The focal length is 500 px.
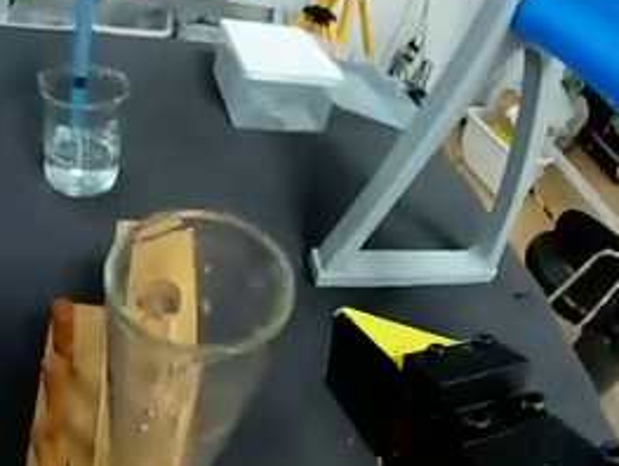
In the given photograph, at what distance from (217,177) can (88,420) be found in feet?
0.79

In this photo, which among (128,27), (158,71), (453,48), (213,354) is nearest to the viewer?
(213,354)

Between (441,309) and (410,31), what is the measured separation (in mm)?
2419

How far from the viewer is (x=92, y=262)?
11.88 inches

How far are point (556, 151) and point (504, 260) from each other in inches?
81.65

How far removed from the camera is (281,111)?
1.559 ft

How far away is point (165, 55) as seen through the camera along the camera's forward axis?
1.811ft

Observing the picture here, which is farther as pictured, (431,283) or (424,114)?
(431,283)

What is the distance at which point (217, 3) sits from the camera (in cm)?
199.1

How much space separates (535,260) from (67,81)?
117.1cm

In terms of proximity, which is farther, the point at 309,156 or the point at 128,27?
the point at 128,27

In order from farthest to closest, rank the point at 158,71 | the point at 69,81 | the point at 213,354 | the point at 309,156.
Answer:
the point at 158,71 > the point at 309,156 > the point at 69,81 > the point at 213,354

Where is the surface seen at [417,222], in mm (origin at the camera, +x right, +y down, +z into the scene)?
(99, -7, 445)

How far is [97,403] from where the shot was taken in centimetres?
21.9

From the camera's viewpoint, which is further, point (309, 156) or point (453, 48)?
point (453, 48)

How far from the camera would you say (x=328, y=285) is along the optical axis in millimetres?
352

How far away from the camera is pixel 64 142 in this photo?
0.30 meters

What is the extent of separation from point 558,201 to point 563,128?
51.8cm

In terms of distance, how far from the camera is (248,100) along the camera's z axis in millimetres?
456

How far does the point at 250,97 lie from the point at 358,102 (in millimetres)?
122

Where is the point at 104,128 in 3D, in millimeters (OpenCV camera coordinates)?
(-137, -70, 308)

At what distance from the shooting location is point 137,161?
392 mm

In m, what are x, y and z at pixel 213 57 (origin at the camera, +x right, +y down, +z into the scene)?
(-0.115, -0.216, 0.578)
